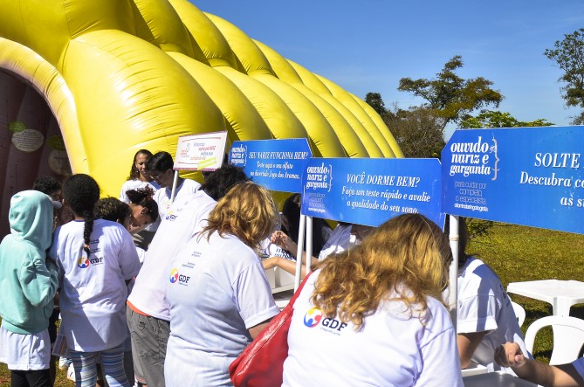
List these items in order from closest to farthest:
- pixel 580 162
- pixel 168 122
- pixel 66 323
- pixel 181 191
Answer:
pixel 580 162, pixel 66 323, pixel 181 191, pixel 168 122

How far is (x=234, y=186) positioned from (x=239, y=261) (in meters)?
0.39

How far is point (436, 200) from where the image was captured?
105 inches

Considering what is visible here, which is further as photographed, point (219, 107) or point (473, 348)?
point (219, 107)

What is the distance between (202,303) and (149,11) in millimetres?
6658

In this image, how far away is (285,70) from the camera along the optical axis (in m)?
14.9

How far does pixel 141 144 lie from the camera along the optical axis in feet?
19.7

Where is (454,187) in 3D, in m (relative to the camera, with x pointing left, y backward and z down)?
(-0.70, -2.52, -0.03)

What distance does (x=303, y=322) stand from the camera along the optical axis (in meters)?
1.68

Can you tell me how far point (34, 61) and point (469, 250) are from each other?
355 inches

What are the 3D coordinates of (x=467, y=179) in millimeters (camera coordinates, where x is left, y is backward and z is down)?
(-723, -2419, -58)

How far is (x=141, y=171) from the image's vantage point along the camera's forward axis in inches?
209

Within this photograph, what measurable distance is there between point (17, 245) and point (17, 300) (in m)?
0.28

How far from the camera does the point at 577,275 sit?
10.3 meters

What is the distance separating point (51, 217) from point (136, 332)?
779mm

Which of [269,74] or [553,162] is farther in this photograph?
[269,74]

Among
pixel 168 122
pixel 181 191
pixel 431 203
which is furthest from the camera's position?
pixel 168 122

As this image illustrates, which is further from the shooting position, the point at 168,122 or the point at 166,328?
the point at 168,122

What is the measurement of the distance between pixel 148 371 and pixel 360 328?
1939 millimetres

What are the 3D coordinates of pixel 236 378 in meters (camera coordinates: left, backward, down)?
(0.18, -1.98, 0.61)

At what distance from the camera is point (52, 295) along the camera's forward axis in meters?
3.19

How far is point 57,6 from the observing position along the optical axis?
670 cm

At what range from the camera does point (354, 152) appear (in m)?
12.7
